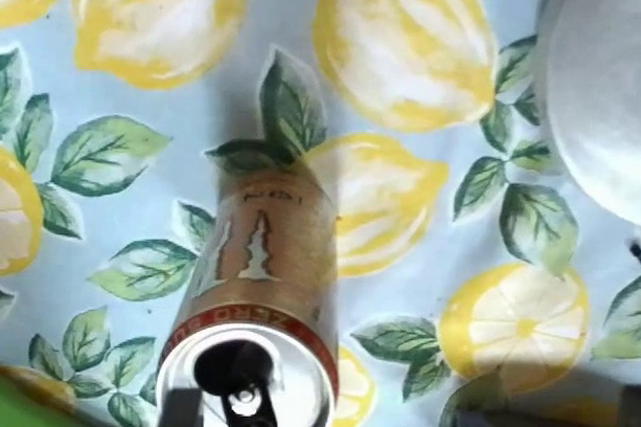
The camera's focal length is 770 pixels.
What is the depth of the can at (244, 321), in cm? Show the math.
Actual span ≈ 5.0 cm
Edge pixels: (176, 321), (334, 321)
Span in the image = 334 - 176 = 158 px
Depth = focal length * actual span / span in the image = 770 * 5.0 / 158 = 24.4 cm
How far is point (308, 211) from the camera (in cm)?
30.9
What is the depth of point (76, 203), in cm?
36.9
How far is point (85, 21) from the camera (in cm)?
32.9
